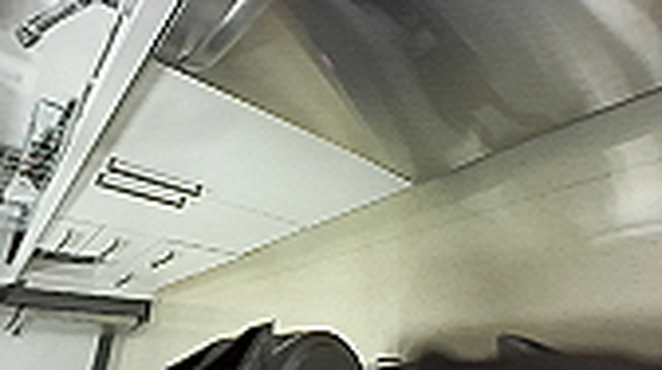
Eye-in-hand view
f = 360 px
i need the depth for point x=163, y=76 roughly 60.2cm
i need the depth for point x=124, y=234 roughly 135.3cm
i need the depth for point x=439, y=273 roughly 97.0cm
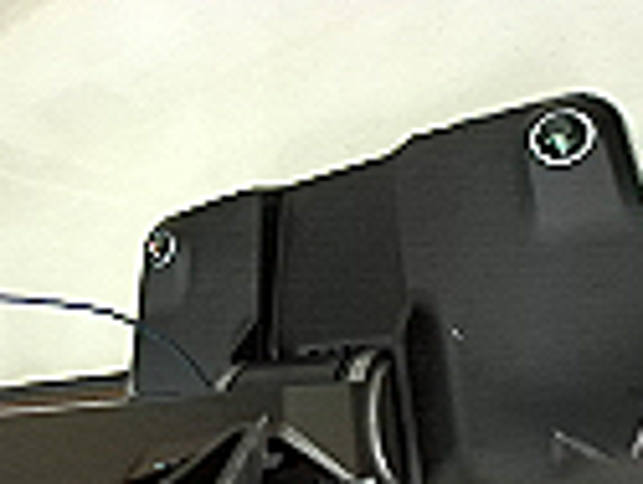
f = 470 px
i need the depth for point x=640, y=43 roughly 67.1cm
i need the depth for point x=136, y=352 roughly 66.2cm
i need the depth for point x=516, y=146 roughly 45.8cm
